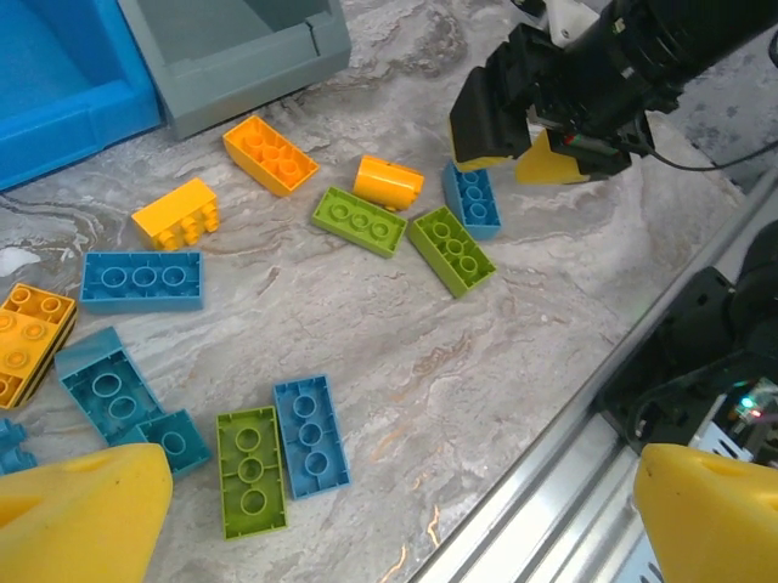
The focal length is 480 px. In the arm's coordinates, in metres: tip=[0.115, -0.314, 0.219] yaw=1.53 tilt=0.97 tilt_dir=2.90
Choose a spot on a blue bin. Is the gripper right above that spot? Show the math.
Blue bin: at (92, 63)
Where the gripper would land: (299, 518)
Offset right in the picture ≈ -0.169 m
Offset up in the picture ≈ 0.270 m
Picture right, in the arm's axes = (cos(yaw), sin(yaw)) = (cos(1.53), sin(1.53)) = (0.041, 0.999)
Picture up, in the arm's axes = (-sin(yaw), cos(yaw)) = (-0.999, 0.041)
Move = offset right · picture right + offset up · picture up = -0.169 · (0.041, 0.999) + 0.270 · (-0.999, 0.041) = (-0.277, -0.158) m
Goal = tip + move = (0.115, -0.314) + (-0.277, -0.158) = (-0.162, -0.472) m
Distance to move = √((-0.277)² + (-0.158)²) = 0.319 m
Lined up (within 0.02 m)? 0.319 ≥ 0.02, so no
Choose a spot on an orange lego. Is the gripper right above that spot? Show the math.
Orange lego: at (258, 148)
Where the gripper would land: (299, 518)
Offset right in the picture ≈ -0.056 m
Offset up in the picture ≈ 0.237 m
Picture right, in the arm's axes = (cos(yaw), sin(yaw)) = (cos(1.53), sin(1.53)) = (0.041, 0.999)
Picture up, in the arm's axes = (-sin(yaw), cos(yaw)) = (-0.999, 0.041)
Move = offset right · picture right + offset up · picture up = -0.056 · (0.041, 0.999) + 0.237 · (-0.999, 0.041) = (-0.239, -0.046) m
Goal = tip + move = (0.115, -0.314) + (-0.239, -0.046) = (-0.124, -0.360) m
Distance to move = √((-0.239)² + (-0.046)²) = 0.243 m
Lined up (within 0.02 m)? 0.243 ≥ 0.02, so no
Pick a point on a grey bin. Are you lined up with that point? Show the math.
Grey bin: at (223, 57)
Where the gripper would land: (299, 518)
Offset right in the picture ≈ -0.085 m
Offset up in the picture ≈ 0.271 m
Picture right, in the arm's axes = (cos(yaw), sin(yaw)) = (cos(1.53), sin(1.53)) = (0.041, 0.999)
Picture up, in the arm's axes = (-sin(yaw), cos(yaw)) = (-0.999, 0.041)
Move = offset right · picture right + offset up · picture up = -0.085 · (0.041, 0.999) + 0.271 · (-0.999, 0.041) = (-0.274, -0.074) m
Goal = tip + move = (0.115, -0.314) + (-0.274, -0.074) = (-0.159, -0.388) m
Distance to move = √((-0.274)² + (-0.074)²) = 0.284 m
Lined up (within 0.02 m)? 0.284 ≥ 0.02, so no
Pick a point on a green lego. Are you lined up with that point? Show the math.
Green lego: at (362, 224)
Where the gripper would land: (299, 518)
Offset right in the picture ≈ 0.025 m
Offset up in the picture ≈ 0.198 m
Picture right, in the arm's axes = (cos(yaw), sin(yaw)) = (cos(1.53), sin(1.53)) = (0.041, 0.999)
Picture up, in the arm's axes = (-sin(yaw), cos(yaw)) = (-0.999, 0.041)
Move = offset right · picture right + offset up · picture up = 0.025 · (0.041, 0.999) + 0.198 · (-0.999, 0.041) = (-0.197, 0.033) m
Goal = tip + move = (0.115, -0.314) + (-0.197, 0.033) = (-0.082, -0.281) m
Distance to move = √((-0.197)² + 0.033²) = 0.200 m
Lined up (within 0.02 m)? 0.200 ≥ 0.02, so no
